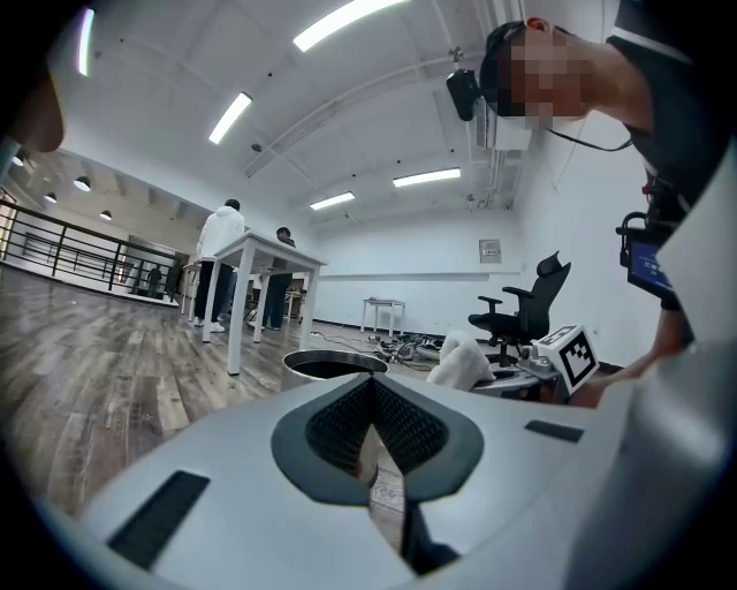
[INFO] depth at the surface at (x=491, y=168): 2.415 metres.
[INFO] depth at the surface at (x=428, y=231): 4.067 metres.
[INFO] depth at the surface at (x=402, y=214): 4.454 metres.
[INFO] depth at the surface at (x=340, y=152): 2.962 metres.
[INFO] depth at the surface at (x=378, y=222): 4.764 metres.
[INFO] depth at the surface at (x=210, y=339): 1.257 metres.
